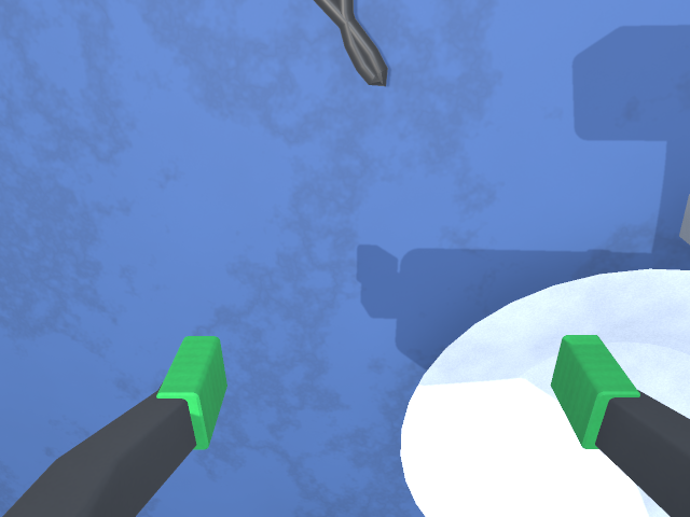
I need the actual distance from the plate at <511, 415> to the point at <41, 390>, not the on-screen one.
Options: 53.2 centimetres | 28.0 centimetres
28.0 centimetres
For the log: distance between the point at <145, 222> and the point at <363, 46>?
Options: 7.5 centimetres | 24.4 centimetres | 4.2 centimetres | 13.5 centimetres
13.5 centimetres
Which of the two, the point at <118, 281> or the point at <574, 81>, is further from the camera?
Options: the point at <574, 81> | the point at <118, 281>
the point at <118, 281>
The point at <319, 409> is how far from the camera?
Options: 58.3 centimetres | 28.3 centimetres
28.3 centimetres
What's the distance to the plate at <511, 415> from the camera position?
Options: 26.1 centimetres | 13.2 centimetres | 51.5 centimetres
26.1 centimetres
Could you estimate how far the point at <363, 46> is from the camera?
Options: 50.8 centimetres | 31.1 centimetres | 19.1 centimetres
19.1 centimetres
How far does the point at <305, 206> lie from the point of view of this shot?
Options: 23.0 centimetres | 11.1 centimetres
23.0 centimetres
